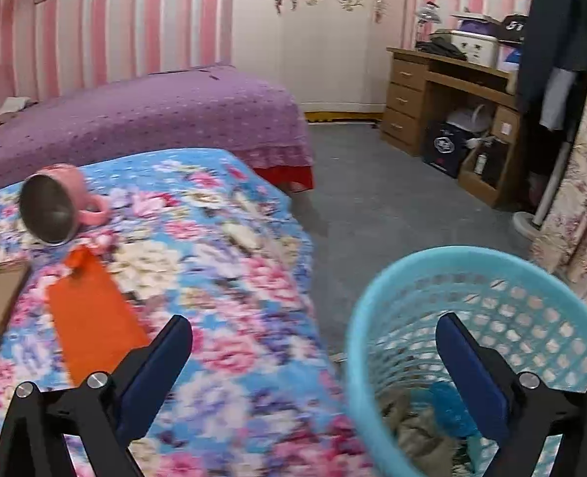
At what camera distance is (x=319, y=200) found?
52.92 inches

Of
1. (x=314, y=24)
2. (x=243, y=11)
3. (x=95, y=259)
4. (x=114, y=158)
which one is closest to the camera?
(x=95, y=259)

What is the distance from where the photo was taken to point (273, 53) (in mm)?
2009

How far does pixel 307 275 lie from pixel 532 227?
1421 mm

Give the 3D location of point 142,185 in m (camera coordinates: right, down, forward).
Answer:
(-0.178, -0.061, 0.318)

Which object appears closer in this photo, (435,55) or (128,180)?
(128,180)

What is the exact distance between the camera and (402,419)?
0.302 m

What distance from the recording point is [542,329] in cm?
21.5

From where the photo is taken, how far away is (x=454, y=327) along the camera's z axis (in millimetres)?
91

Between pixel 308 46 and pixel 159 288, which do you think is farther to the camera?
pixel 308 46

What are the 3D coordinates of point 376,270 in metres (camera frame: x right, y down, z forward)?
(0.274, 0.106, 0.974)

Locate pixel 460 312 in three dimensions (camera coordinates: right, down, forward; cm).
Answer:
(17.3, 7.8, 27.4)

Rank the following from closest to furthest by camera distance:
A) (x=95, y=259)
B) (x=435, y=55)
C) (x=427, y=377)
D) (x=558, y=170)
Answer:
(x=95, y=259) → (x=427, y=377) → (x=558, y=170) → (x=435, y=55)

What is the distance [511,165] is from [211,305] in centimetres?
162.7

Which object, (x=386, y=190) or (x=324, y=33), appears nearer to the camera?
(x=386, y=190)

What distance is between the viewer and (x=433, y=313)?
0.276 meters

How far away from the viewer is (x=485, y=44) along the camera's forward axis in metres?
1.323

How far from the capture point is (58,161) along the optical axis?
2.390 feet

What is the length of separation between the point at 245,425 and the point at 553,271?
1250mm

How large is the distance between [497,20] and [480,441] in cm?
226.5

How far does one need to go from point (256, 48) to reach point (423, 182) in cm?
155.5

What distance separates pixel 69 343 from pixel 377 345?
0.247m

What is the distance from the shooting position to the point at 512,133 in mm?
1146
